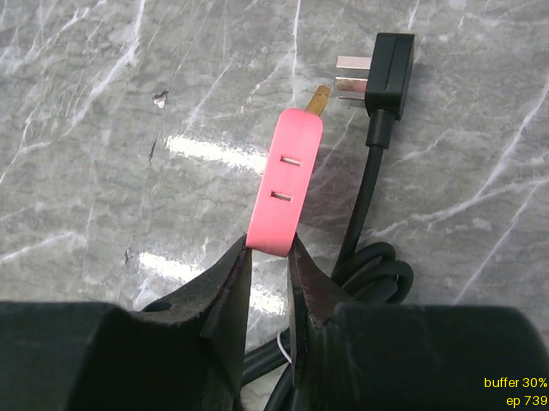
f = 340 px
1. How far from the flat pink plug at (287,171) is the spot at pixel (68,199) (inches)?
7.6in.
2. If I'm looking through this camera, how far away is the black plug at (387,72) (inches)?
6.1in.
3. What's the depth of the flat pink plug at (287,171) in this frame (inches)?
4.6in.
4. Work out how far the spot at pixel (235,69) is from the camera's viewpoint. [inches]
8.1in.
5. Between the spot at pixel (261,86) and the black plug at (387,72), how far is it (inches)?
3.1in.
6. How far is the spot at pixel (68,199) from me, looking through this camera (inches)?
9.3in.
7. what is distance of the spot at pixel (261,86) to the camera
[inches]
8.0in.
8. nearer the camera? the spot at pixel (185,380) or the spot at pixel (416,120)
The spot at pixel (185,380).
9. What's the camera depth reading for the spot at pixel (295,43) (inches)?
7.8in.
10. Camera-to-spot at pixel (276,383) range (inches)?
7.7in.
